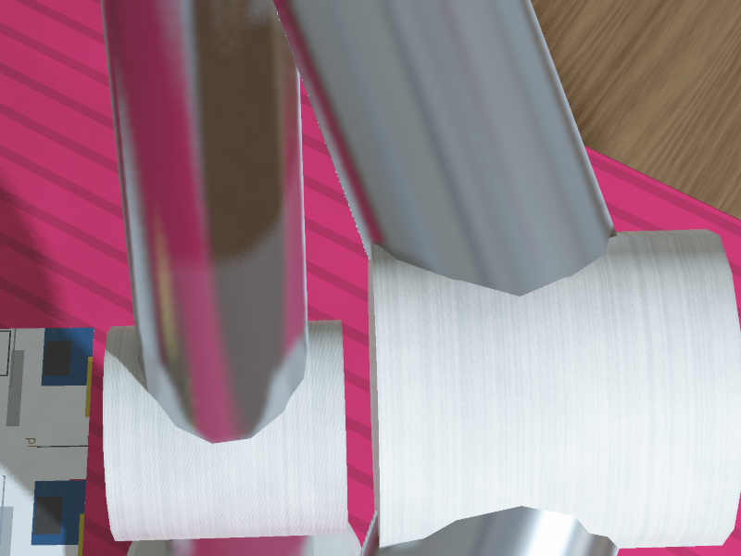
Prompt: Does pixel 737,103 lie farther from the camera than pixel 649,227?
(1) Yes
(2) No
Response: 1

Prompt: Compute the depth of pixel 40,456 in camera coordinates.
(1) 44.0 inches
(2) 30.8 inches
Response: 1

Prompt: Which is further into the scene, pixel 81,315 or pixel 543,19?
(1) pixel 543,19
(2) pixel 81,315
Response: 1

